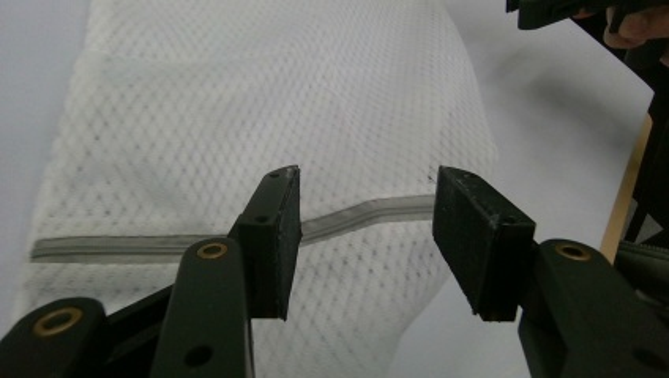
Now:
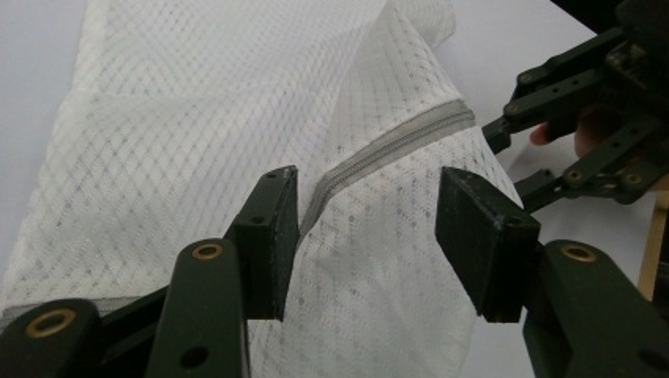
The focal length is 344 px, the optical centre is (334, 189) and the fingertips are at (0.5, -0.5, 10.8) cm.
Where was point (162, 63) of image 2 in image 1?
[168, 30]
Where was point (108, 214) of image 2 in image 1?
[124, 163]
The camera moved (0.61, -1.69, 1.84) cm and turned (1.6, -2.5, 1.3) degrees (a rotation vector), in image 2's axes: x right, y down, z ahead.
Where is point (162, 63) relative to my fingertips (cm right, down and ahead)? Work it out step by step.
In image 1: (168, 30)
Lens distortion: small
Without the rotation = (168, 30) rotated by (-1.6, 2.5, -1.3) degrees = (185, 48)
Shift in x = 185 - 162 = 23 px
Pixels from centre = 185 - 334 = -149 px
Depth = (focal length * move right - pixels from centre * move ahead) / shift = (344 * 0.61 - (-149) * 1.84) / 23 = (209.84 - (-274.16)) / 23 = 484 / 23 = 21.0 cm
Right of the camera = (x - centre x) * depth / focal length = (162 - 334) * 21.0 / 344 = -10.5 cm
Down from the camera = (y - centre y) * depth / focal length = (63 - 189) * 21.0 / 344 = -7.7 cm
From the fingertips = (right, down, depth) - fingertips = (-10.5, -7.7, 21.0) - (0.5, -0.5, 10.8) = (-11.0, -7.2, 10.2) cm
Between the fingers? no
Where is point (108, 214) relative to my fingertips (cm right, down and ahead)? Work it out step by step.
In image 1: (124, 163)
Lens distortion: small
Without the rotation = (124, 163) rotated by (-1.6, 2.5, -1.3) degrees = (144, 178)
Shift in x = 144 - 108 = 36 px
Pixels from centre = 144 - 334 = -190 px
Depth = (focal length * move right - pixels from centre * move ahead) / shift = (344 * 0.61 - (-190) * 1.84) / 36 = (209.84 - (-349.6)) / 36 = 559.44 / 36 = 15.5 cm
Right of the camera: about -10.3 cm
Down from the camera: about 1.2 cm
From the fingertips = (right, down, depth) - fingertips = (-10.3, 1.2, 15.5) - (0.5, -0.5, 10.8) = (-10.8, 1.7, 4.7) cm
Between the fingers? no
